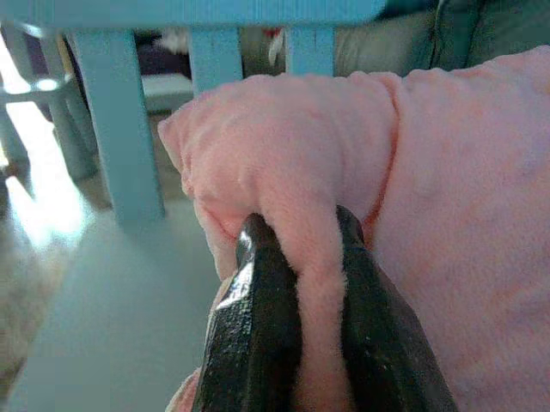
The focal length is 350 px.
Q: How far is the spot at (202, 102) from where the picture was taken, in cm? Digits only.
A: 13.7
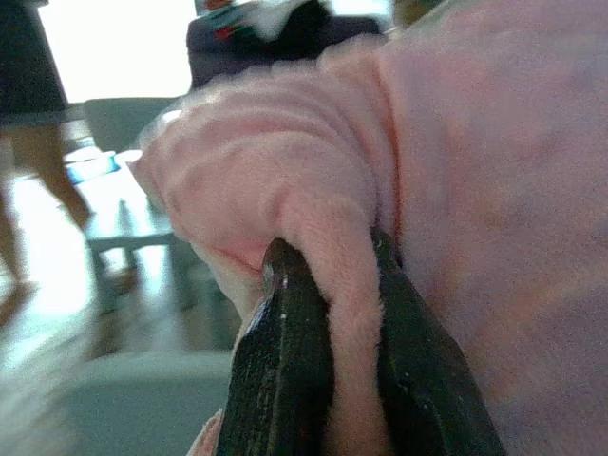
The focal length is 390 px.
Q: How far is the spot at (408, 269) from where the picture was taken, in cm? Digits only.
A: 8.8
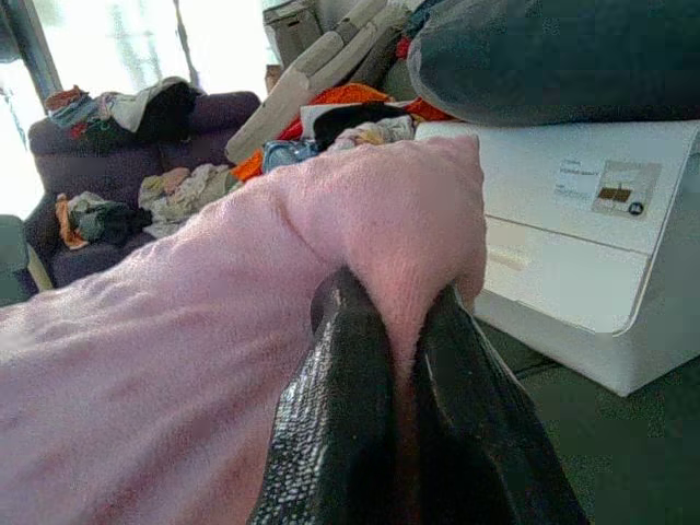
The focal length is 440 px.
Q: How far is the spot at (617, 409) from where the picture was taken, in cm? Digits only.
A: 44.1
